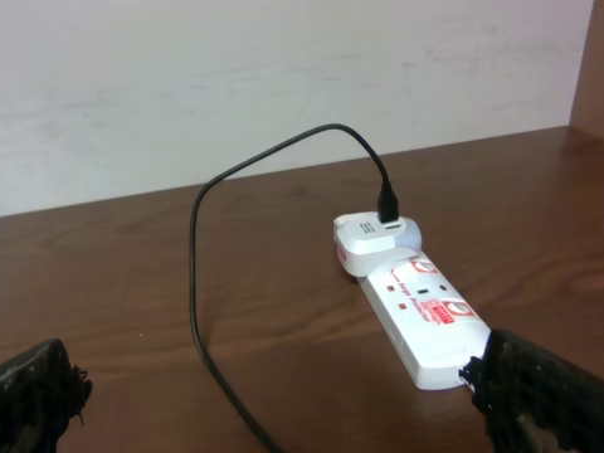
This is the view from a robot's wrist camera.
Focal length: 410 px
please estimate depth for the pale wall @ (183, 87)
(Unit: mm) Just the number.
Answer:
534
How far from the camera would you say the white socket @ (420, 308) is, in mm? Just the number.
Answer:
315
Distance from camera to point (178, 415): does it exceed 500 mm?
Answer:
No.
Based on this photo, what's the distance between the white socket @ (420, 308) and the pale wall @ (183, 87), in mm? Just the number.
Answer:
414
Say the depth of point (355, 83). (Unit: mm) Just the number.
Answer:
580
